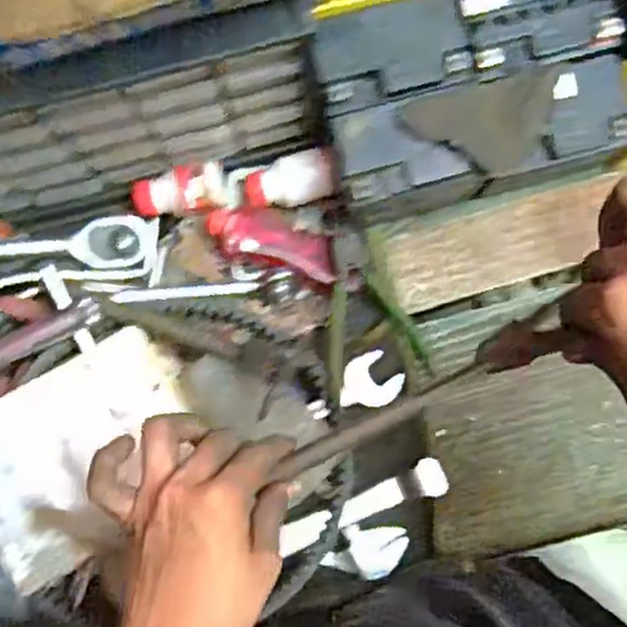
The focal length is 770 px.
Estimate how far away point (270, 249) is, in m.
0.615
